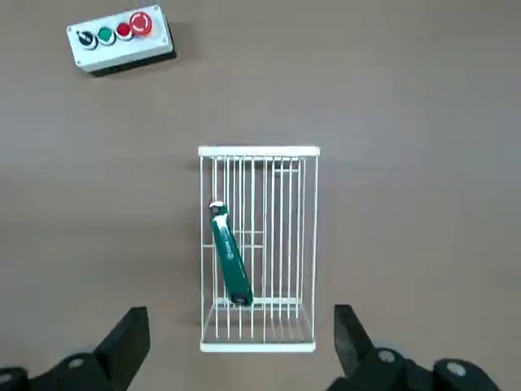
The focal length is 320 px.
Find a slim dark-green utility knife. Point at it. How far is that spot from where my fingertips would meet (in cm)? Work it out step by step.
Where the fingertips would meet: pixel (244, 307), depth ≈ 15.6 cm
Slim dark-green utility knife: pixel (238, 285), depth ≈ 47.3 cm
Ahead = object depth - fingertip depth = 47.3 - 15.6 = 31.7 cm
Right of the fingertips ≈ -2.7 cm
Down from the fingertips ≈ 7.8 cm
Straight-line distance = √(ahead² + right² + down²) = √(31.7² + (-2.7)² + 7.8²) = 32.8 cm
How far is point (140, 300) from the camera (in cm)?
65.0
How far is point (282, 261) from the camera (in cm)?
64.7
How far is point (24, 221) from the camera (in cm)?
63.6
